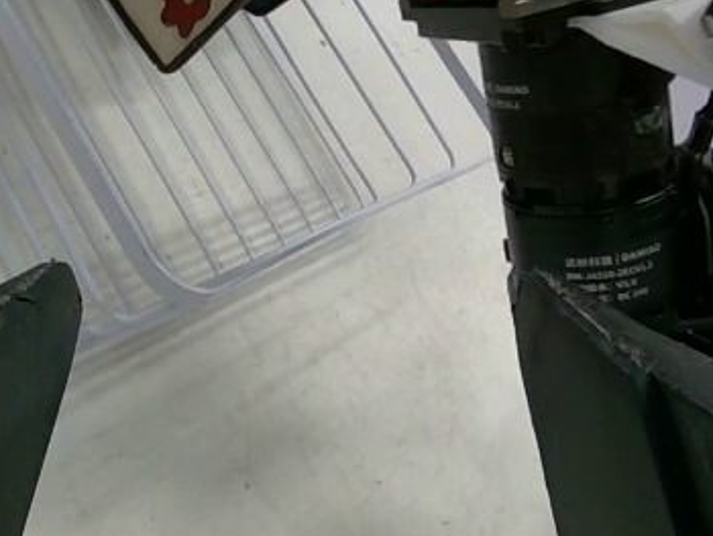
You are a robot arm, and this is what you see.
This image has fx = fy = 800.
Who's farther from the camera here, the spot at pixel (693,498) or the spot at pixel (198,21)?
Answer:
the spot at pixel (198,21)
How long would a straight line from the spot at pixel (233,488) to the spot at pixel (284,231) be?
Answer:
roughly 0.164 metres
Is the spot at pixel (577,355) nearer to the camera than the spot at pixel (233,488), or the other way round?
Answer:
the spot at pixel (577,355)
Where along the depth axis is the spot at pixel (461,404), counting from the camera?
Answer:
roughly 0.550 metres
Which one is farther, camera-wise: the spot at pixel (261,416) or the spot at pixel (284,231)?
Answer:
the spot at pixel (284,231)
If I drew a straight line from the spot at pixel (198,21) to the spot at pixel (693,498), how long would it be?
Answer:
roughly 0.383 metres
